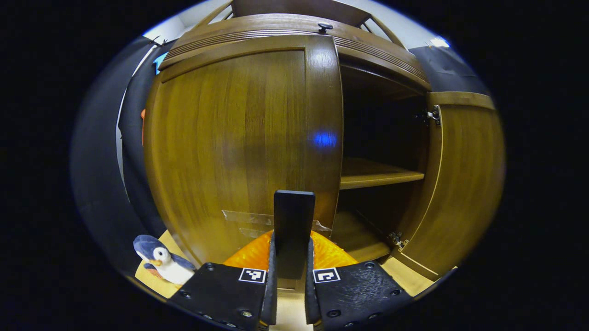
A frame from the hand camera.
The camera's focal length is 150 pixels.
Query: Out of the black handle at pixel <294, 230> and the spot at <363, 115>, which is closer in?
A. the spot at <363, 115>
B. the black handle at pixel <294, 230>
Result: B. the black handle at pixel <294, 230>
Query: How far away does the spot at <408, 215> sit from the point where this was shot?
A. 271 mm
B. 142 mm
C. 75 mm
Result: A. 271 mm
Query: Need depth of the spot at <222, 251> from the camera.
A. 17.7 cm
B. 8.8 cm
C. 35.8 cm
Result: A. 17.7 cm
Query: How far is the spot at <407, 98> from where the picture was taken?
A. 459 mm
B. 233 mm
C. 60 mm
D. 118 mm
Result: B. 233 mm
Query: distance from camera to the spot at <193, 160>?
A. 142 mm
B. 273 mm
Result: A. 142 mm
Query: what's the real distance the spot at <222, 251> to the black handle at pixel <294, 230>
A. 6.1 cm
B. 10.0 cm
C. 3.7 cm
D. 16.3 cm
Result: D. 16.3 cm
